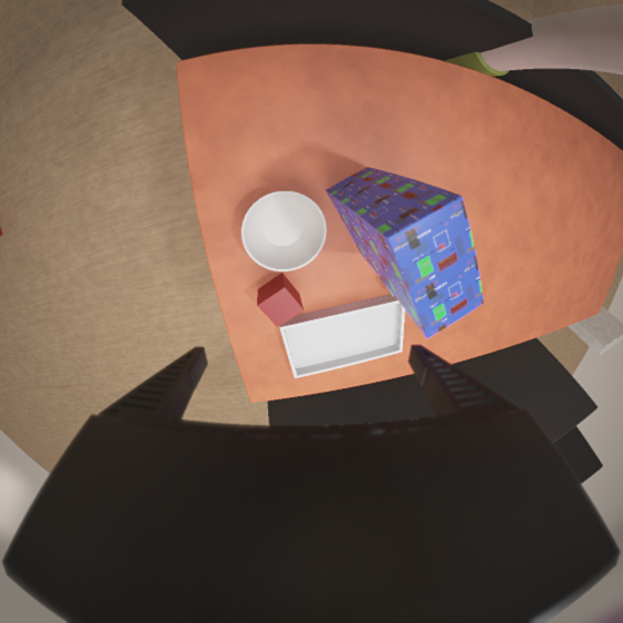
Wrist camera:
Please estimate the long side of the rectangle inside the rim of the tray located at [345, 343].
8.3 in
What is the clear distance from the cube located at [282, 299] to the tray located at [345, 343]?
0.8 in
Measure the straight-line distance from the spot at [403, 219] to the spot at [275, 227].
9.0 in
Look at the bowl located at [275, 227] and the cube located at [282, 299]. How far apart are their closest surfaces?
0.7 in
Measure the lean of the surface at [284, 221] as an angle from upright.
90 degrees
